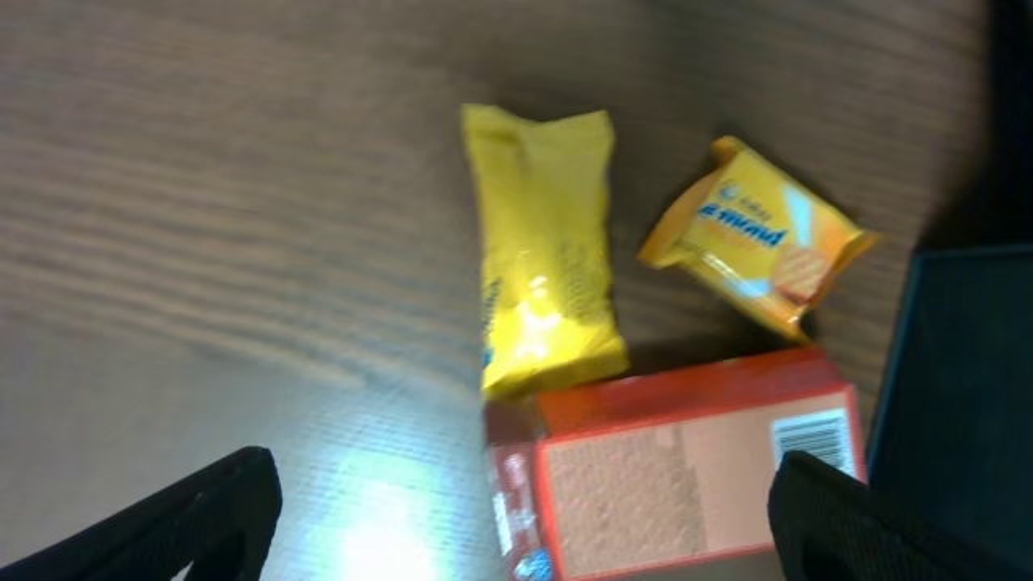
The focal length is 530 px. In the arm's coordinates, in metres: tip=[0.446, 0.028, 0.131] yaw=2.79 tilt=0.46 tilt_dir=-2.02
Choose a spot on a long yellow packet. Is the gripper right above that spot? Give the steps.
Long yellow packet: at (554, 346)
Where the gripper would land: (502, 374)
Offset right in the image ~ 0.020 m
Offset up in the image ~ 0.013 m
Image right, in the arm's axes = (cos(yaw), sin(yaw)) = (cos(2.79), sin(2.79)) = (-0.939, 0.344)
Image up, in the arm's axes = (-sin(yaw), cos(yaw)) = (-0.344, -0.939)
Move = offset right * image right + offset up * image up = 0.020 * (-0.939, 0.344) + 0.013 * (-0.344, -0.939) = (-0.023, -0.005) m
New position = tip + move = (0.446, 0.028) + (-0.023, -0.005) = (0.423, 0.023) m
Distance to move = sqrt((-0.023)**2 + (-0.005)**2) = 0.024 m
Lined up (within 0.02 m)? 0.024 >= 0.02, so no
